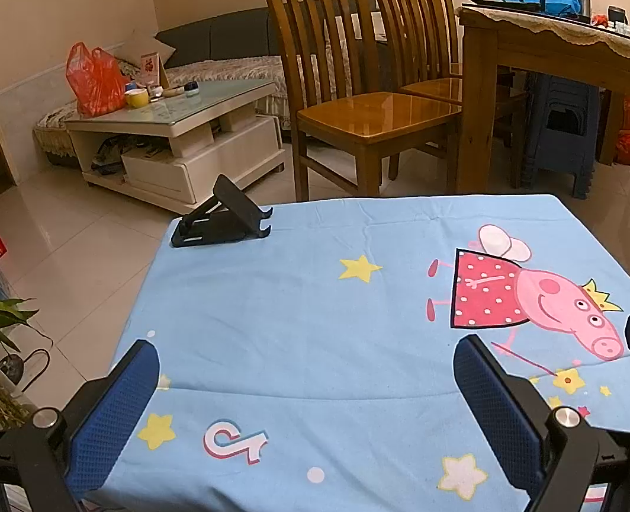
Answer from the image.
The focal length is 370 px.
How far is pixel (96, 156) from me, looking through this camera?
Approx. 1.74 metres.
For my depth test, please say which of pixel (204, 121) and pixel (93, 47) is the farther object.
Pixel (93, 47).
How far from pixel (93, 47) is pixel (124, 118)?
Approx. 2.13 metres.
For this image, determine the depth of pixel (180, 168).
Approx. 1.27 metres.
What is the depth value of pixel (141, 264)?
Approx. 1.26 metres.
